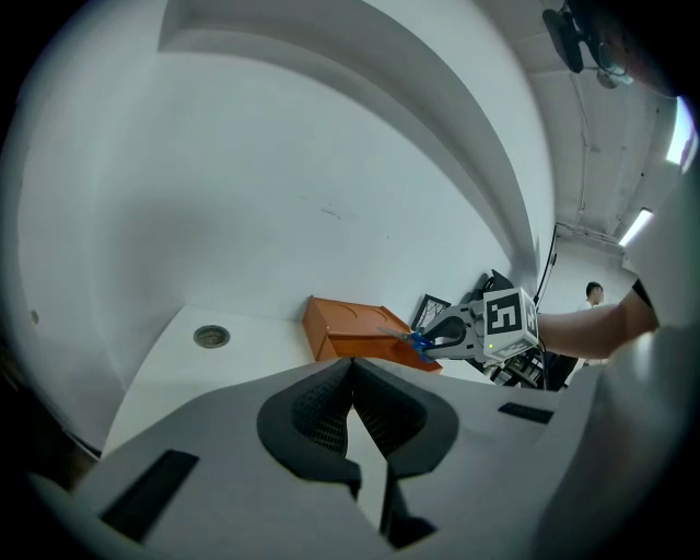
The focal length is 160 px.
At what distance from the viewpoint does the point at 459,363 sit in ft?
1.715

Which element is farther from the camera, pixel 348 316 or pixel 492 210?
pixel 492 210

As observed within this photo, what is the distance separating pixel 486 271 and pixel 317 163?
121.1cm

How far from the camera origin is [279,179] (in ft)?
1.083

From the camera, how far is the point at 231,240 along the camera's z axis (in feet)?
1.059

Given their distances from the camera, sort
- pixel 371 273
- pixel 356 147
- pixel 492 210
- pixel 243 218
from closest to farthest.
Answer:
pixel 243 218 < pixel 356 147 < pixel 371 273 < pixel 492 210

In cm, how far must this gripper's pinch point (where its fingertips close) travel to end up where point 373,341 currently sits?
32.9

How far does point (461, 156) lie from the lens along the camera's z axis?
562 mm

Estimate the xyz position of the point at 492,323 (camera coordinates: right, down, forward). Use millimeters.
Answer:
(199, 62, 190)

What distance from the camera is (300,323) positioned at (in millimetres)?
464

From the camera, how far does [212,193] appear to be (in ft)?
0.888

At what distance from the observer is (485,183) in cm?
68.7

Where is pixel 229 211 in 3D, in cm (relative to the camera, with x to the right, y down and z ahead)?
(-27.3, -15.1, 30.1)

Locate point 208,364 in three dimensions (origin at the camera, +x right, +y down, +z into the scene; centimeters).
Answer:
(-25.8, 15.3, 22.0)

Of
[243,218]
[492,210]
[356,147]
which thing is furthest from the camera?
[492,210]

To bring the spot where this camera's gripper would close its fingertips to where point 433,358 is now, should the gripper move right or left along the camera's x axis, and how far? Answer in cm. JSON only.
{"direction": "right", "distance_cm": 14.6}

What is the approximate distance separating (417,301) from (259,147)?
0.739m

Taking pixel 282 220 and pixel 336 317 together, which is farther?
pixel 336 317

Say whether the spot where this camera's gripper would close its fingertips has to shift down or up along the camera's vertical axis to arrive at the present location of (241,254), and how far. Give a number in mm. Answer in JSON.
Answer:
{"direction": "up", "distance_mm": 113}

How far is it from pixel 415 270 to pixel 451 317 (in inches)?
13.72

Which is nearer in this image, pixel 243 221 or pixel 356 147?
pixel 243 221

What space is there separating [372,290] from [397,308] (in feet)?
0.531

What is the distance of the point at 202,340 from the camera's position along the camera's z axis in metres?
0.257

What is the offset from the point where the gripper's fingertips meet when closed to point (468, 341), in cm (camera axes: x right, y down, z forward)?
(18.6, 5.1, 12.4)

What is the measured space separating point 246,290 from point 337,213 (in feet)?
1.003

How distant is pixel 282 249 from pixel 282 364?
0.865 feet

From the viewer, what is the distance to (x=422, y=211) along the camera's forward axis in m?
0.549
